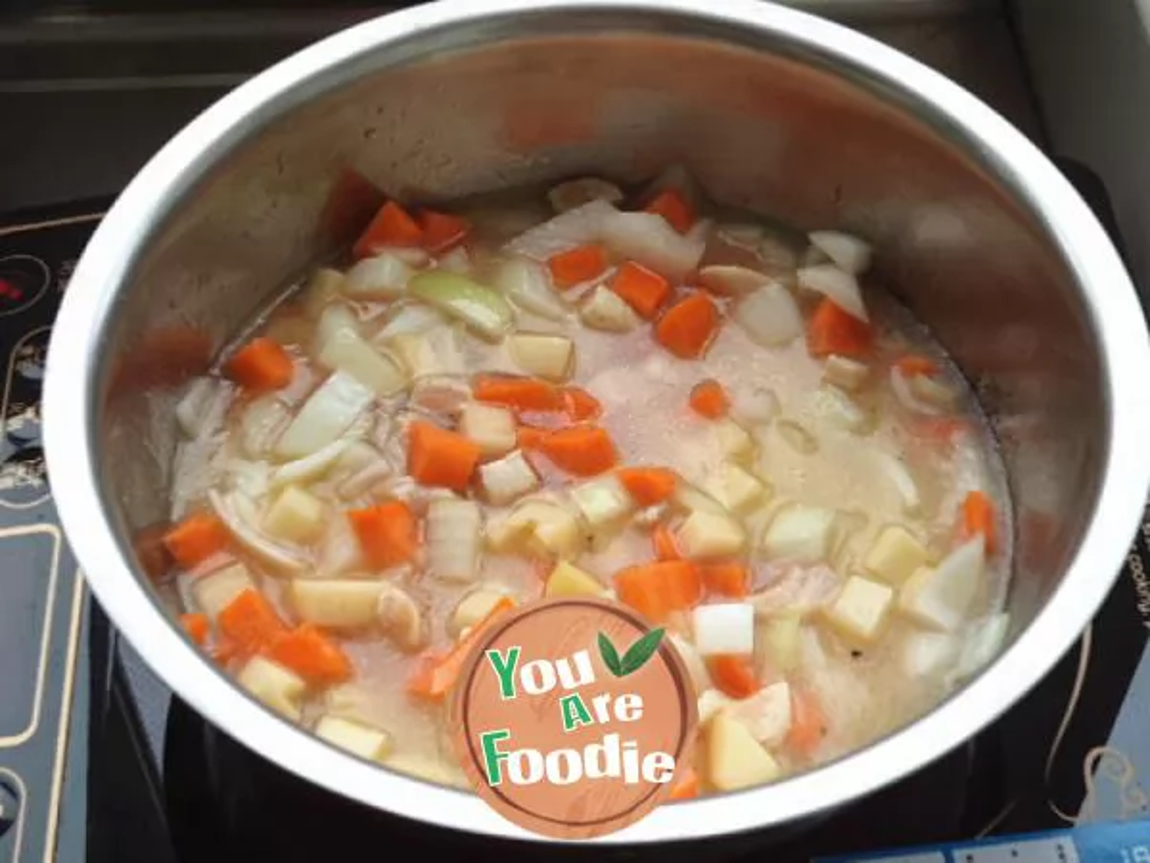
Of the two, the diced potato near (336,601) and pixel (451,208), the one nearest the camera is the diced potato near (336,601).
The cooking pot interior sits 61 cm from the camera.
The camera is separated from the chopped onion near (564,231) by 62 cm.
